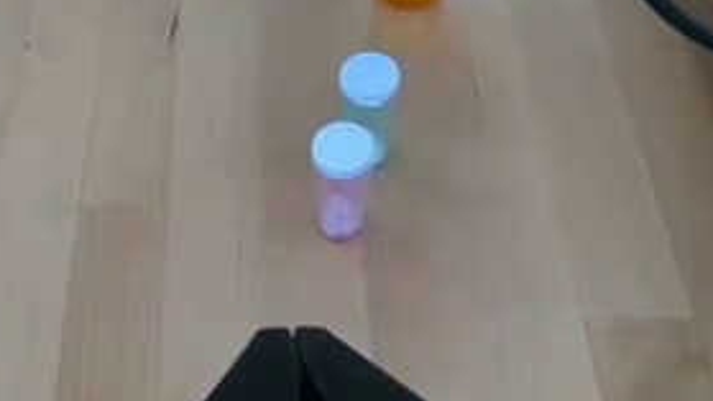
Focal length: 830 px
> Check whether the distance from the camera to the spot at x=658, y=223 is below 20 centimeters. Yes or no?
No
> Tell me the distance between the spot at x=581, y=266 and the spot at x=658, y=131.
Approximately 9.3 centimeters
> What distance is the spot at x=341, y=134 from the camera at?
Approximately 35.9 centimeters
> Depth-wise, the spot at x=284, y=348 or the spot at x=658, y=131: which comes first?
The spot at x=284, y=348
> Estimate the camera's range to the spot at x=573, y=266.
Approximately 39.6 centimeters
> is the camera less than 70 centimeters away from the spot at x=241, y=177
Yes or no?
Yes
> Depth reading at the spot at x=581, y=266?
Approximately 39.6 centimeters
